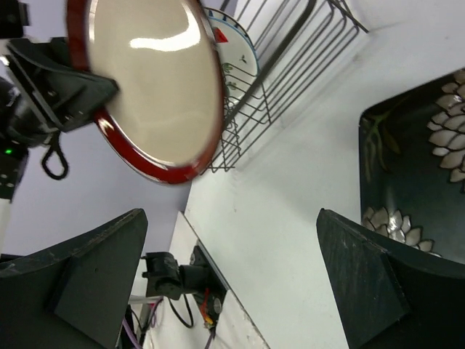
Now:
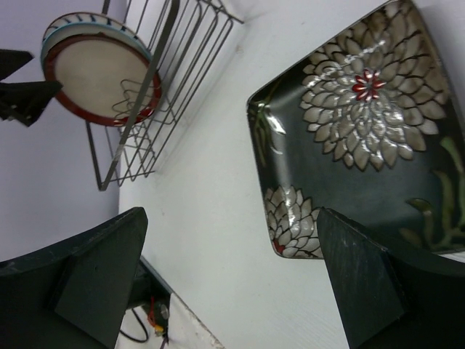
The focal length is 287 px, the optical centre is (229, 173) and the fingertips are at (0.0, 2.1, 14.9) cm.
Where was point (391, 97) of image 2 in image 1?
out of view
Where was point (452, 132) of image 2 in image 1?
out of view
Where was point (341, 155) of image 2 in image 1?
out of view
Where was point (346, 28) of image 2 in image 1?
out of view
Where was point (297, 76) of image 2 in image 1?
[431, 94]
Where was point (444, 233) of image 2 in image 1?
out of view
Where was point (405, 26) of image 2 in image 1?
out of view
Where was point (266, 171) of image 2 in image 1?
[370, 188]
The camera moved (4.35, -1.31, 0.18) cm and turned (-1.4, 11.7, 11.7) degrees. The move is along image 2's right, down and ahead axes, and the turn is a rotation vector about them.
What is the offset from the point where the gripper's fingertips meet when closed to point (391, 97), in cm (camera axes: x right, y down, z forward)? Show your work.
In image 1: out of view, so can't triangulate
Depth by eye ≈ 22.8 cm
Right of the camera = (x - centre x) · depth / focal length = (391 - 229) · 22.8 / 287 = 12.9 cm
Down from the camera = (y - centre y) · depth / focal length = (97 - 173) · 22.8 / 287 = -6.0 cm
From the fingertips = (right, down, depth) - fingertips = (12.9, -6.0, 22.8) - (0.0, 2.1, 14.9) = (12.9, -8.1, 7.9) cm
Would the fingertips close on that exact spot? no
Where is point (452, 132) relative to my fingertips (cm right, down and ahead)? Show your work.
In image 1: out of view, so can't triangulate
Depth by eye ≈ 19.0 cm
Right of the camera = (x - centre x) · depth / focal length = (452 - 229) · 19.0 / 287 = 14.8 cm
Down from the camera = (y - centre y) · depth / focal length = (132 - 173) · 19.0 / 287 = -2.7 cm
From the fingertips = (right, down, depth) - fingertips = (14.8, -2.7, 19.0) - (0.0, 2.1, 14.9) = (14.8, -4.8, 4.1) cm
Would the fingertips close on that exact spot? no
